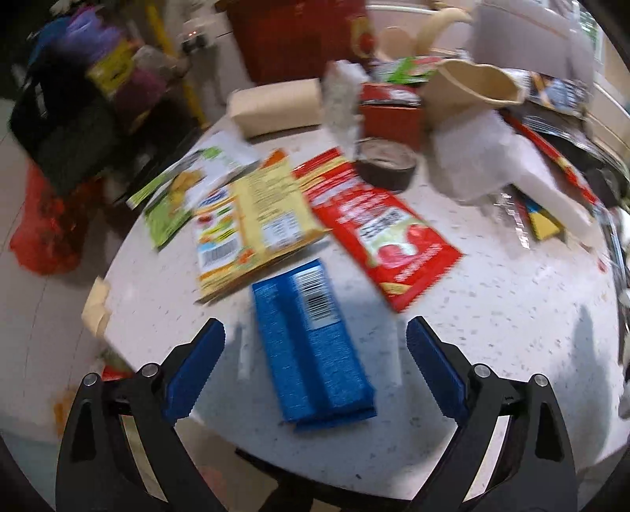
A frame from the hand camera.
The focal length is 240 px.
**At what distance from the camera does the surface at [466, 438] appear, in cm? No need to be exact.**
4 cm.

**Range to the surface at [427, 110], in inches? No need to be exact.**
6 in.

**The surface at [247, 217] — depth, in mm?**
166 mm.

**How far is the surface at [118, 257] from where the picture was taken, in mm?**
207 mm.

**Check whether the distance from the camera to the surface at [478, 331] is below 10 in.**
Yes.

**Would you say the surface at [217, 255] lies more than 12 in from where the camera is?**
No.

